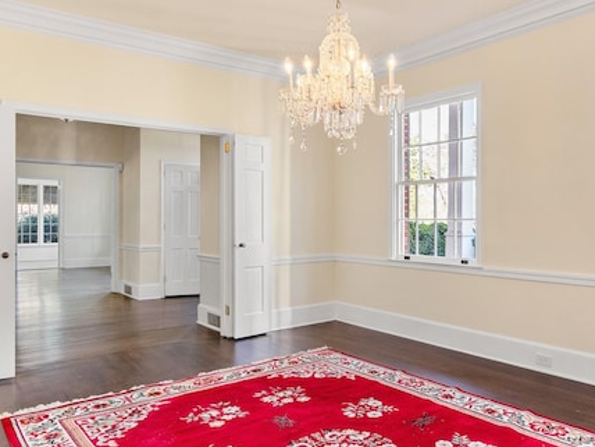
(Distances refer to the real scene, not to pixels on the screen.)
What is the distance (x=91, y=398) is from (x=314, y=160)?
3.74m

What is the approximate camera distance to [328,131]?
3.38 m

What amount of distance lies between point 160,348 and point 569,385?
150 inches

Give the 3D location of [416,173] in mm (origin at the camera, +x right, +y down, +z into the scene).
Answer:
(1338, -561, 5454)

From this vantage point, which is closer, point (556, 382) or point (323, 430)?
point (323, 430)

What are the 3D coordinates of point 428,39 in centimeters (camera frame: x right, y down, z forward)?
(137, -190, 503)

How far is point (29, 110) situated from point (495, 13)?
4.25 meters

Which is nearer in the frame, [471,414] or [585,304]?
[471,414]

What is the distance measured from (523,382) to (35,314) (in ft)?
21.2

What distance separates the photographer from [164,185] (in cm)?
881

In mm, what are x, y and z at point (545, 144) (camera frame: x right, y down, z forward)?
(2155, -687, 4141)

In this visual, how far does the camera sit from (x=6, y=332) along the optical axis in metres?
4.31

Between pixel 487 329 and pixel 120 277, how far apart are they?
682cm

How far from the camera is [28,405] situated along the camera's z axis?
369cm

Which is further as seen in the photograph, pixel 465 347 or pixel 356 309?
pixel 356 309

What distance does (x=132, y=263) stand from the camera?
882cm

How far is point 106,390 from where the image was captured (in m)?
3.96

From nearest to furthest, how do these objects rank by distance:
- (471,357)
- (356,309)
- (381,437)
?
1. (381,437)
2. (471,357)
3. (356,309)

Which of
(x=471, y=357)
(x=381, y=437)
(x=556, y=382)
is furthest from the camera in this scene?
(x=471, y=357)

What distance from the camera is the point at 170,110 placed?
525cm

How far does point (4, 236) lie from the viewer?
433 centimetres

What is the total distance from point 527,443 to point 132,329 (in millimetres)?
4725

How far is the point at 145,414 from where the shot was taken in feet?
11.2
